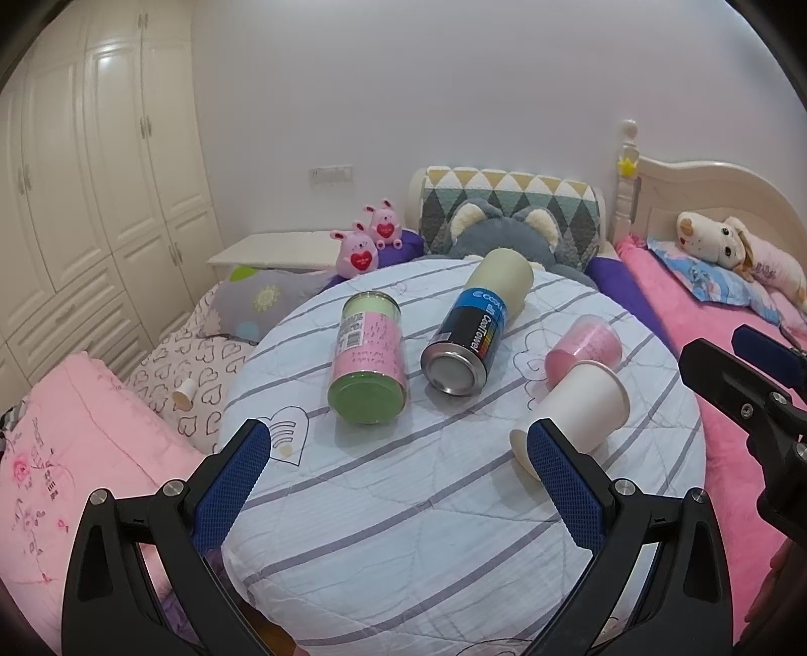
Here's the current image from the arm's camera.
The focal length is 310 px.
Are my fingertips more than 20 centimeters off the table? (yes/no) No.
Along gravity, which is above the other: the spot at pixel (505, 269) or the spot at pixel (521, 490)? The spot at pixel (505, 269).
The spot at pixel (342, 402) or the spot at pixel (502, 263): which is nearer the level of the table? The spot at pixel (342, 402).
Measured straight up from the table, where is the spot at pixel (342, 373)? 5.9 centimeters.
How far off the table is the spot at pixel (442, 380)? 1.8 centimeters.
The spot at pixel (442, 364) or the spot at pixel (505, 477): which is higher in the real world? The spot at pixel (442, 364).
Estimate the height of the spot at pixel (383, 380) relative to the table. 5.4 centimeters.
